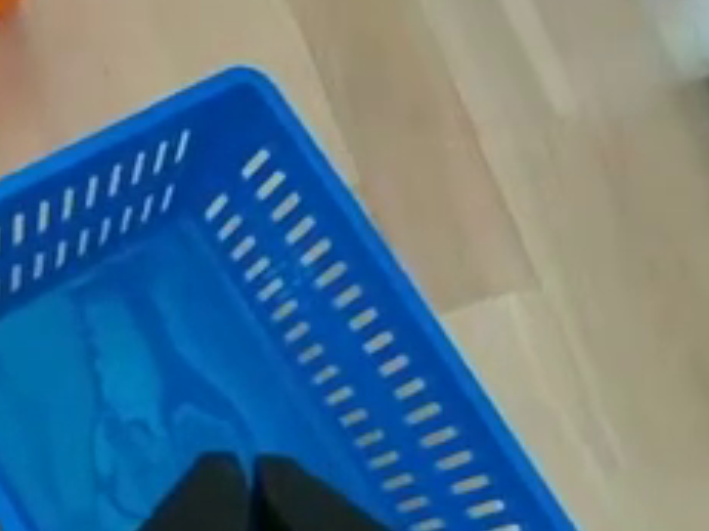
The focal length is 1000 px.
Question: depth of the blue basket @ (213, 336)
Measure in inches. Number only.
Answer: 11.0

Question: depth of the surface at (320, 253)
Measure in inches. Number only.
Answer: 10.2

Question: depth of the surface at (486, 250)
Measure in inches. Number only.
Answer: 12.9

Question: depth of the surface at (213, 145)
Measure in inches. Number only.
Answer: 10.3

Question: depth of the surface at (621, 256)
Measure in inches. Number only.
Answer: 13.8

Question: depth of the surface at (216, 271)
Measure in inches. Number only.
Answer: 11.3

Question: Give the depth of the surface at (105, 173) relative to the camera. Measure in inches. Number only.
Answer: 9.2

Question: Guess how far the surface at (630, 213) is from the lens. Measure in inches. Number only.
Answer: 14.1

